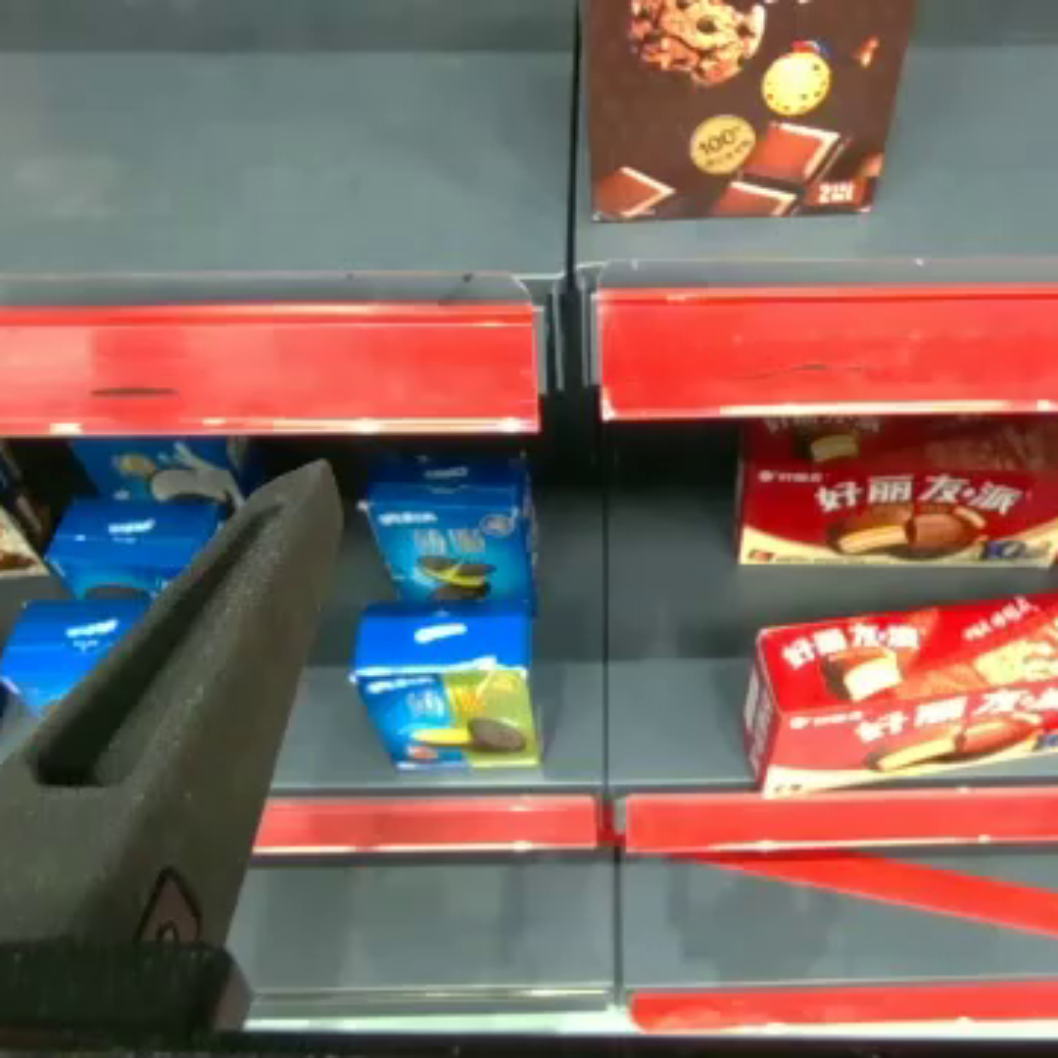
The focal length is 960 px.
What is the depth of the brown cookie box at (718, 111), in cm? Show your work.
Physical size: about 9.7 cm
Endpoints: (586, 111), (894, 111)
Size in the image = 894 - 586 = 308 px
Distance from the camera = focal length * physical size / size in the image = 960 * 9.7 / 308 = 30.2 cm
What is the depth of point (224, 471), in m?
0.606
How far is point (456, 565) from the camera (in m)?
0.626
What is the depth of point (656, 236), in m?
0.313
